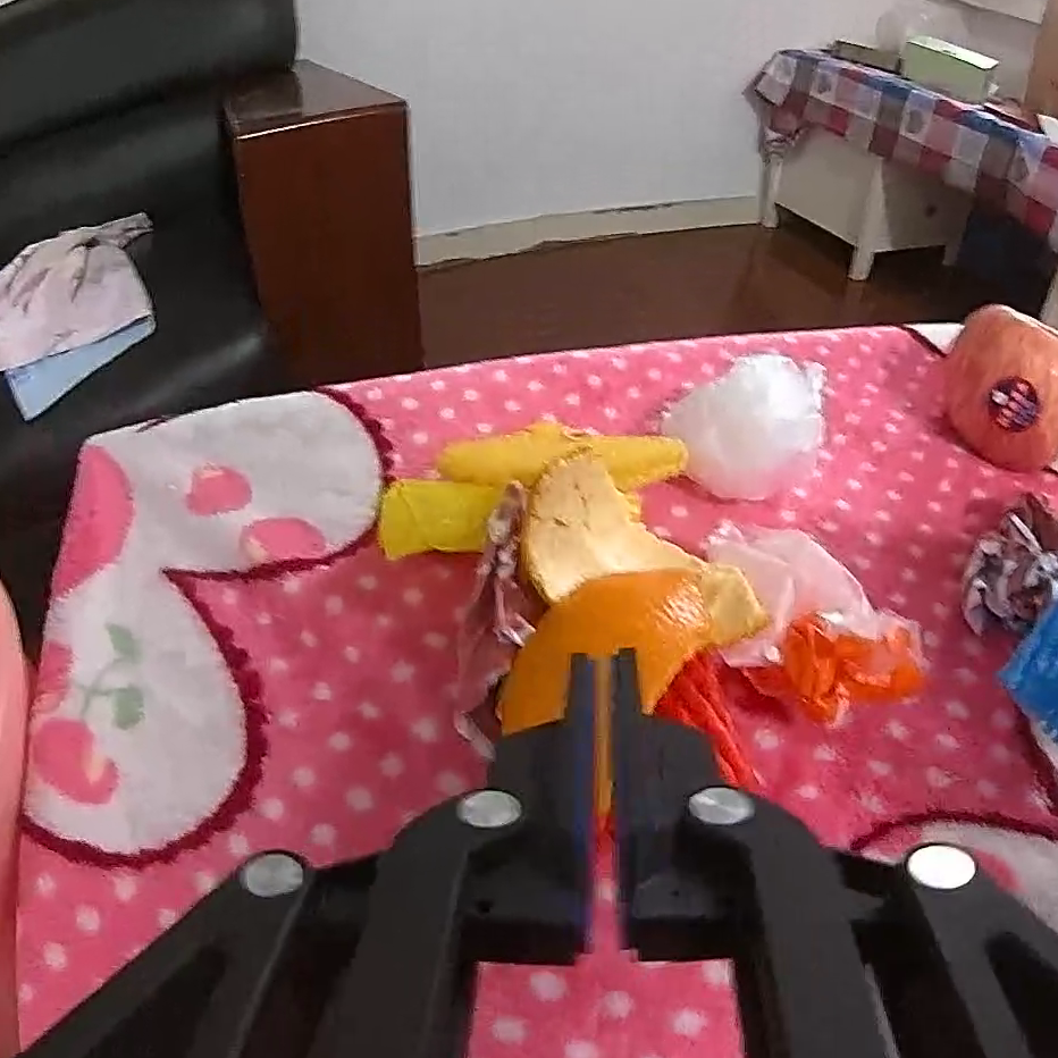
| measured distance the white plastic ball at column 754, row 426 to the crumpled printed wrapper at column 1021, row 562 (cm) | 11.7 |
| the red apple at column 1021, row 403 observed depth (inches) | 11.2 |
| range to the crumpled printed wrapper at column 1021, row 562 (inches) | 9.1 |
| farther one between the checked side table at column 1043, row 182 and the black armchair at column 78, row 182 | checked side table |
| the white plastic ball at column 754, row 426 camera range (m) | 0.257 |
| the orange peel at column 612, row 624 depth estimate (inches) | 6.9 |
